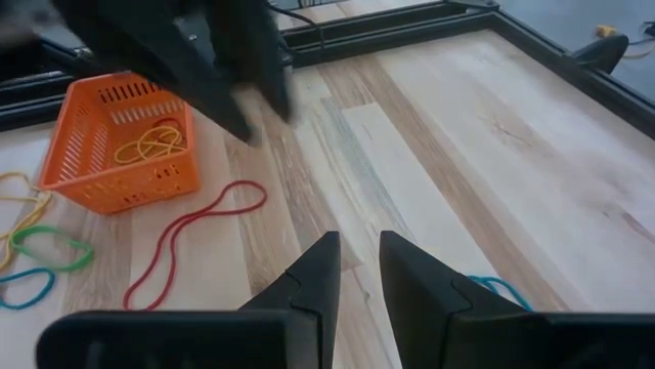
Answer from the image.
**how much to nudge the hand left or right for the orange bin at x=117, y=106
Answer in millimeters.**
left by 238

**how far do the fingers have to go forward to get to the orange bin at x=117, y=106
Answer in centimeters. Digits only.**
26.4

